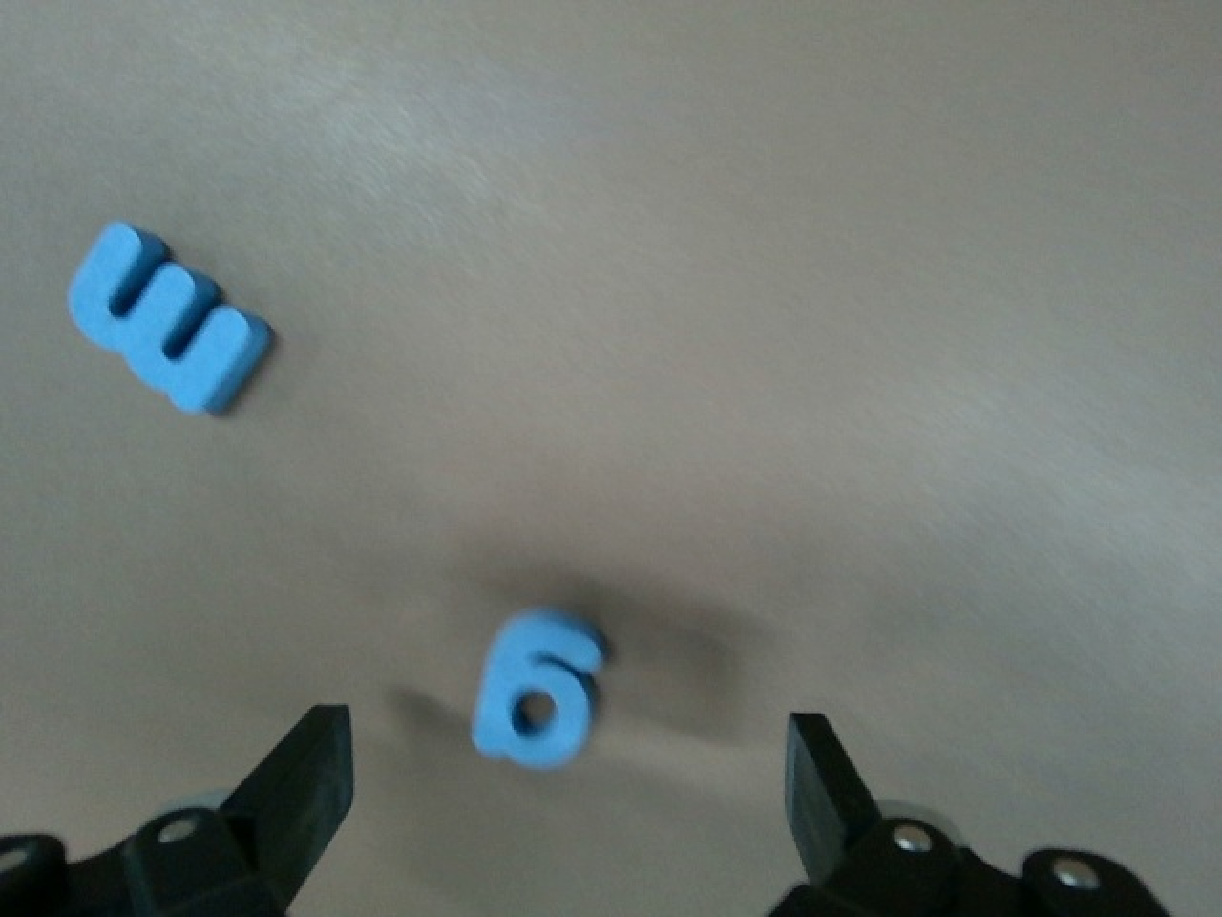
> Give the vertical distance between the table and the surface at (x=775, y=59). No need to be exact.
approx. 0mm
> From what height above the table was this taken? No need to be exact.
approx. 157mm
